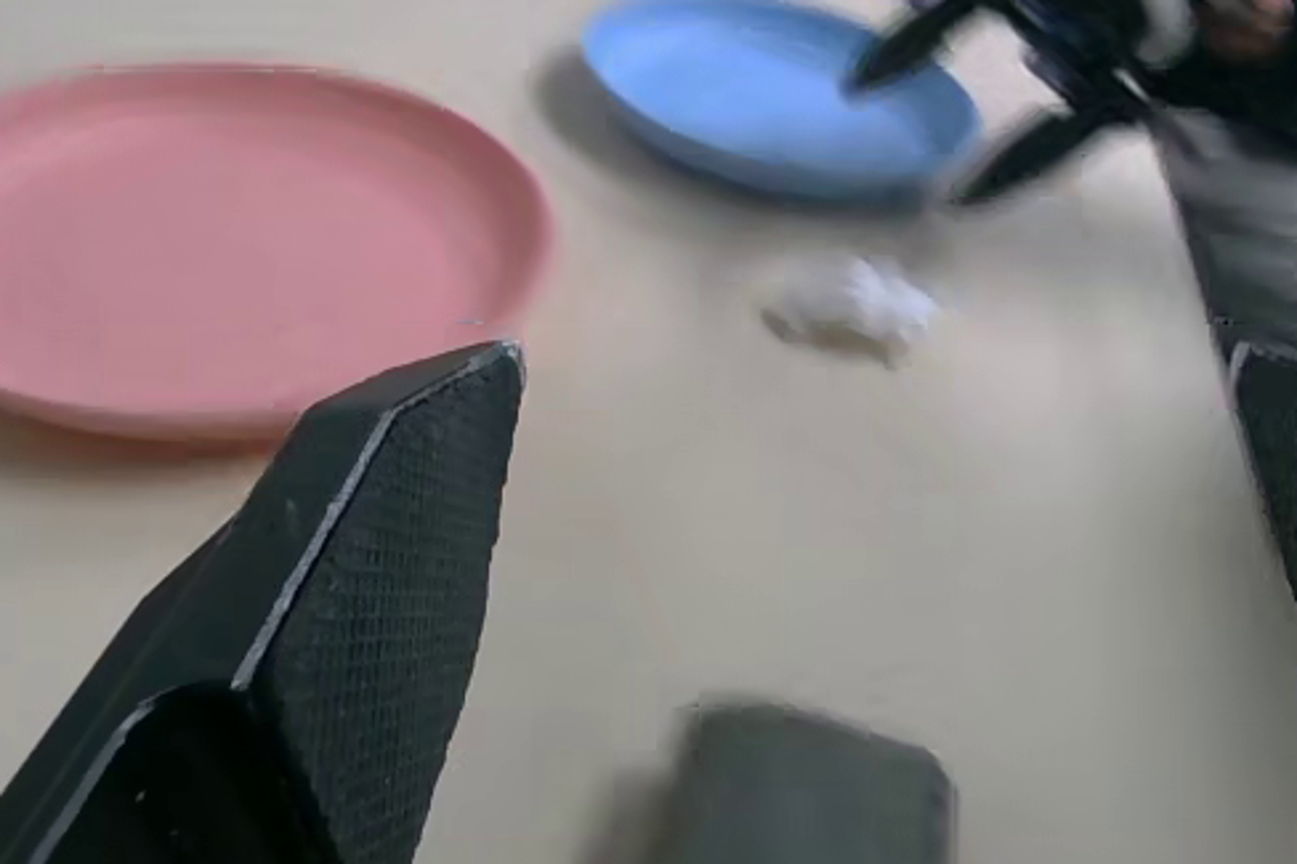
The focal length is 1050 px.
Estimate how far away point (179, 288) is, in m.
0.307
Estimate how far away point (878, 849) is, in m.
0.193
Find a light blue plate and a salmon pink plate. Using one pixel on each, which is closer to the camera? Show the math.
Light blue plate: at (726, 81), depth ≈ 50.4 cm
Salmon pink plate: at (184, 253), depth ≈ 32.1 cm
Comparison: 32.1 < 50.4
Answer: salmon pink plate
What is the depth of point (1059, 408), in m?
0.354
